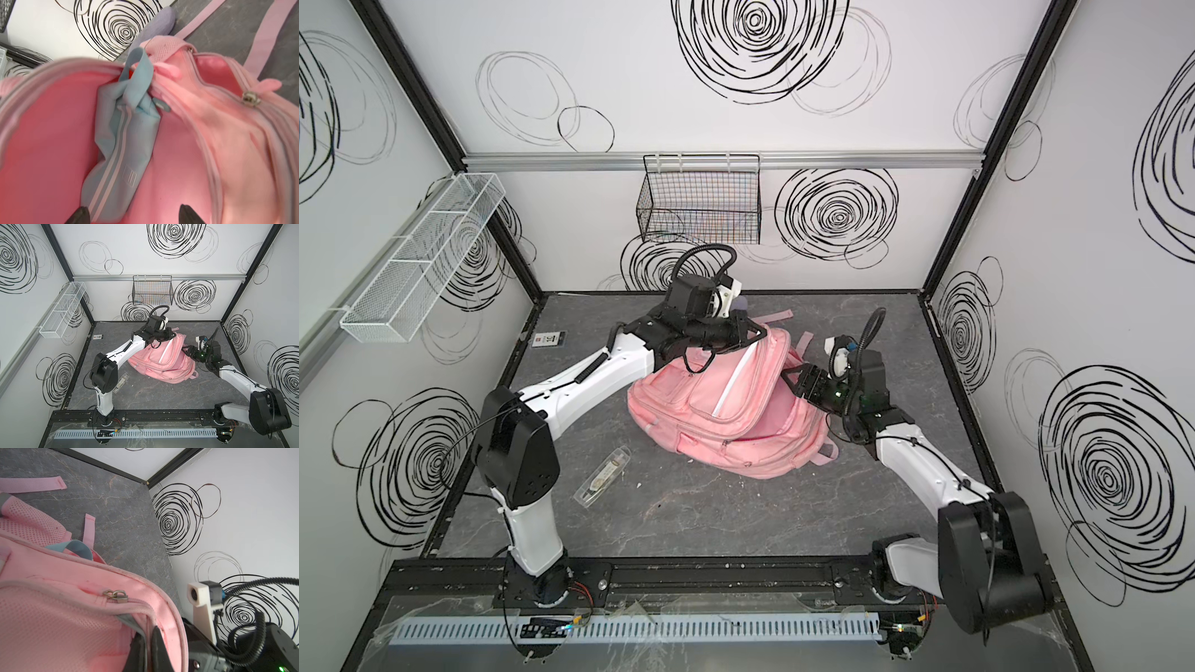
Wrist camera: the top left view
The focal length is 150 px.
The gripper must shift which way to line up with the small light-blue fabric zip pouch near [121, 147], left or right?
For the small light-blue fabric zip pouch near [121, 147], it's left.
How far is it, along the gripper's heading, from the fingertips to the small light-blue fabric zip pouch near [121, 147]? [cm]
Approx. 9 cm.
